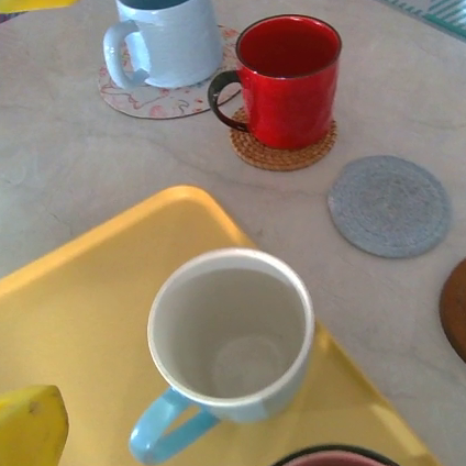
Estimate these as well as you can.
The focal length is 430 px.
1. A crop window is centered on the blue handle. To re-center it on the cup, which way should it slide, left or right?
right
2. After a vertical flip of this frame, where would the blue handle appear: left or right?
left
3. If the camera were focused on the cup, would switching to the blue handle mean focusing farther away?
no
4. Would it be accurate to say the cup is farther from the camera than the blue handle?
yes
